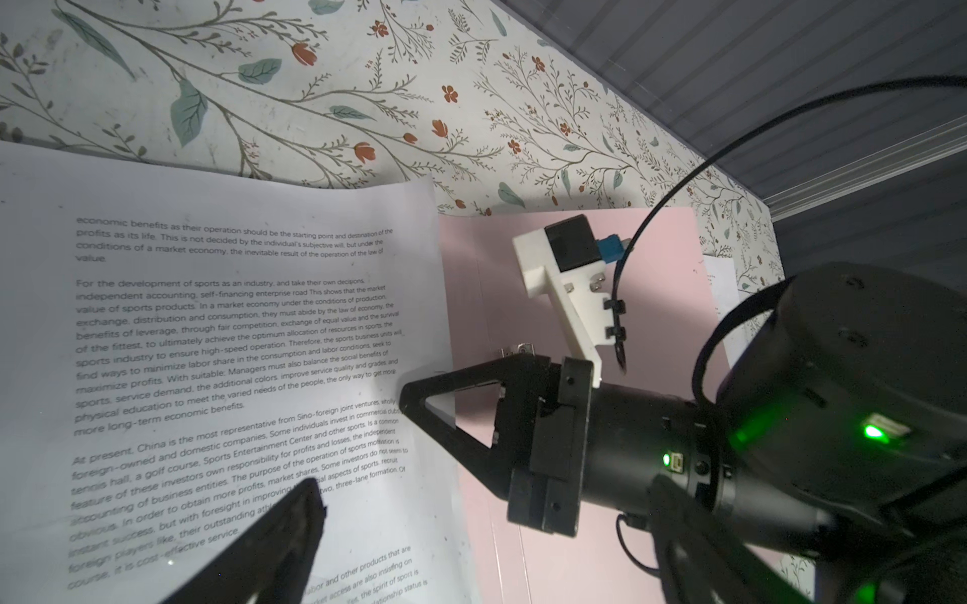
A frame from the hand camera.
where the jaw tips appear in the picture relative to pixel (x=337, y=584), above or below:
above
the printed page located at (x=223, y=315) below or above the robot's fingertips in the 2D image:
above
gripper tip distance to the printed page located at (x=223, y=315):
6.7 in
